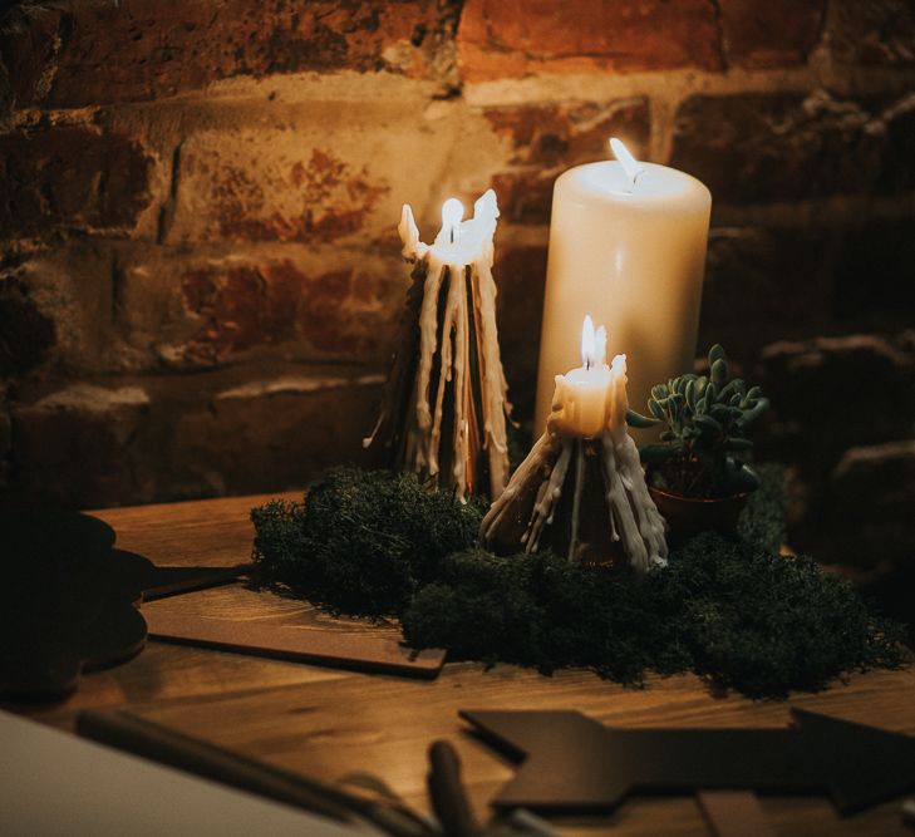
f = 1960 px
Query: Let me know the length of the candle holder near 449,360.
A: 14 centimeters
B: 7 centimeters
Result: A
Query: I'm about to grab the white pillar candle near 624,269. How wide is it?
A: 4 centimeters
B: 5 centimeters
C: 8 centimeters
D: 3 centimeters
Result: C
